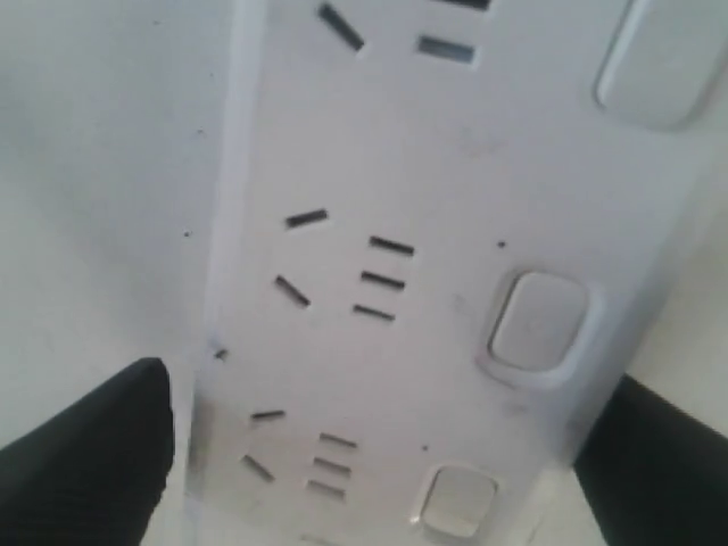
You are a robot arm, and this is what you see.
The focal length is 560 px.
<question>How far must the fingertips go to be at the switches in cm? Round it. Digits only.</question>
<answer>5</answer>
